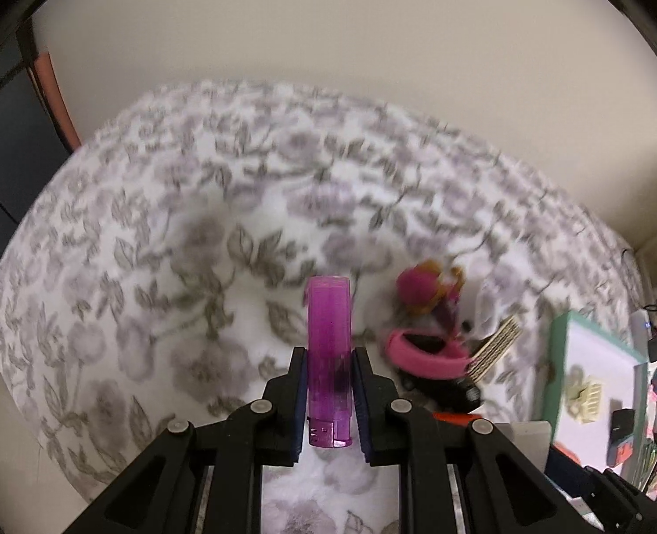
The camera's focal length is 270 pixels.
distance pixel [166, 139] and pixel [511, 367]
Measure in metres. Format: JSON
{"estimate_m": 0.540}
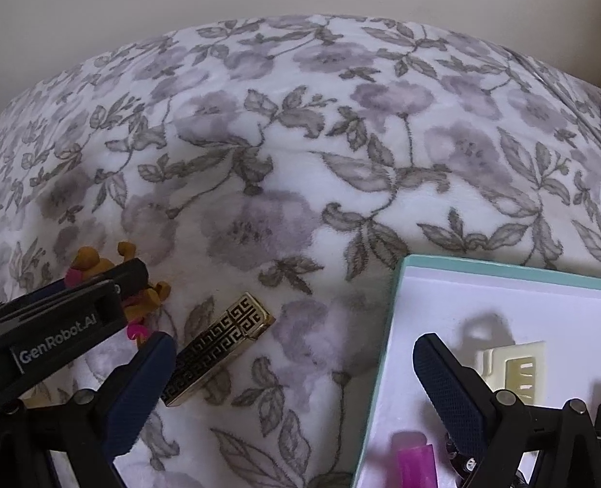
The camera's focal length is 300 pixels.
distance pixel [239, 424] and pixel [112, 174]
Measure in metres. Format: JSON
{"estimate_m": 0.221}
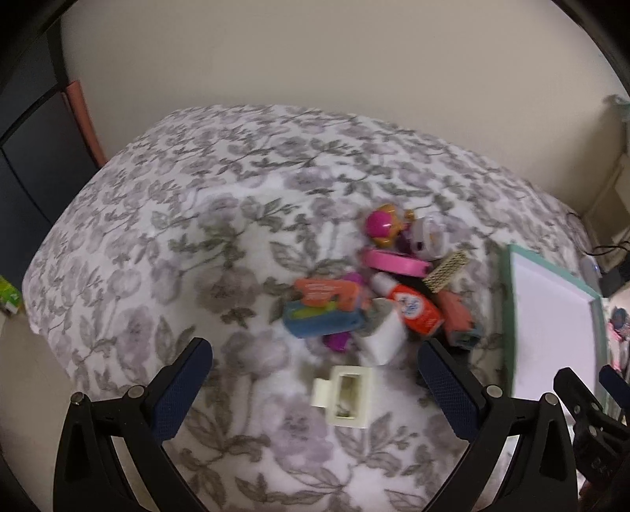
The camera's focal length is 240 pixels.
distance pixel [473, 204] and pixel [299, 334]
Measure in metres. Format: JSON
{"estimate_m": 0.355}
